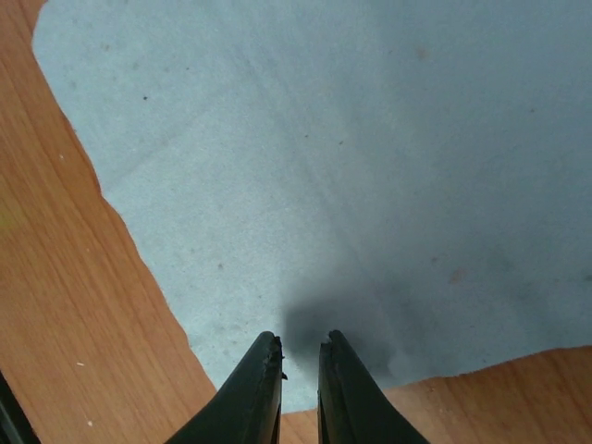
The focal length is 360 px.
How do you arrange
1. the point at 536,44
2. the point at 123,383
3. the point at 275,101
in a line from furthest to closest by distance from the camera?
the point at 123,383 → the point at 275,101 → the point at 536,44

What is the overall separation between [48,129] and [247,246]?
7.8cm

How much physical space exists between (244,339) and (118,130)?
0.071 m

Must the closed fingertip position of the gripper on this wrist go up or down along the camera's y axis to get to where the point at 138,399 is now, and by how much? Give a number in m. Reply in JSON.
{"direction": "down", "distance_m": 0.033}

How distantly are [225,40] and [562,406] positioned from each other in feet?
0.376

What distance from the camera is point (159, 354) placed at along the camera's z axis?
0.121 metres

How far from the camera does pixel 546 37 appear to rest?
0.215 ft

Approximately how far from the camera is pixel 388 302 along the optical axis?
8.8cm

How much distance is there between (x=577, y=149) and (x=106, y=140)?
11.8cm

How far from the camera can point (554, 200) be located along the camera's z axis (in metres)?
0.071

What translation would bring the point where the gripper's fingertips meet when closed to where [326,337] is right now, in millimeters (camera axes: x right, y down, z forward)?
(7, -1, 1)

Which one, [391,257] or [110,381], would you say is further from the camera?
[110,381]

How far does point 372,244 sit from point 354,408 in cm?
3.9

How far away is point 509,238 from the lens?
0.247ft

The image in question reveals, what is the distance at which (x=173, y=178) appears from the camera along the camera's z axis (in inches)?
4.02

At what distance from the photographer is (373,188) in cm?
8.3

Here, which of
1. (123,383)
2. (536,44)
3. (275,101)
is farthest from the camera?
(123,383)

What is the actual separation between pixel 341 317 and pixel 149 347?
70mm

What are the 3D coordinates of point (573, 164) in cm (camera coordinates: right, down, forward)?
(5.3, -1.1, 6.8)

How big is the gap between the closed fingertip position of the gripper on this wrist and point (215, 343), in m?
0.030

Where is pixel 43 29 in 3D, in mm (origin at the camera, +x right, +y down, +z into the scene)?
(-75, -57, 107)

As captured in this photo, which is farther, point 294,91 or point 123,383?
point 123,383

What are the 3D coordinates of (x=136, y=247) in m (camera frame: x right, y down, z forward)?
(-0.050, 0.009, 0.114)

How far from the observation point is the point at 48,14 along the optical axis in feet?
0.344

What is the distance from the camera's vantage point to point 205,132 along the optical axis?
95mm

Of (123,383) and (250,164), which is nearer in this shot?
(250,164)

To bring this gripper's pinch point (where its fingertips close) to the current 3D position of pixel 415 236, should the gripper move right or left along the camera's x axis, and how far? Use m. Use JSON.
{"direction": "right", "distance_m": 0.026}
